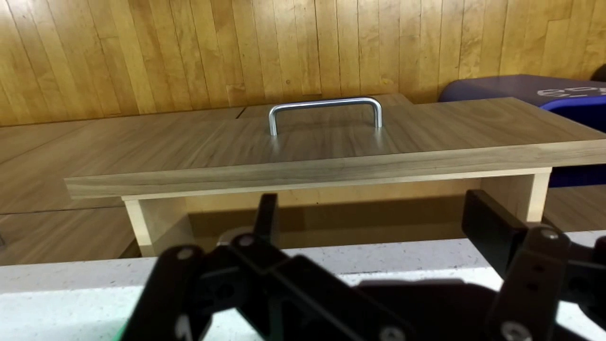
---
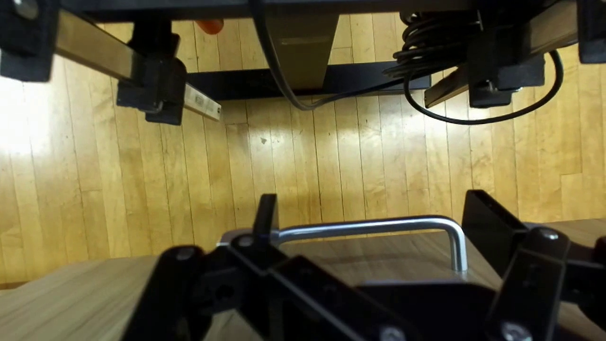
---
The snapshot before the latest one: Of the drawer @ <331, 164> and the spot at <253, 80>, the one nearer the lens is the drawer @ <331, 164>.
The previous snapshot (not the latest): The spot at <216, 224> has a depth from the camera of 42.3 centimeters.
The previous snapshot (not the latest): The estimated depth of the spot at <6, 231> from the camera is 43.9 centimeters.
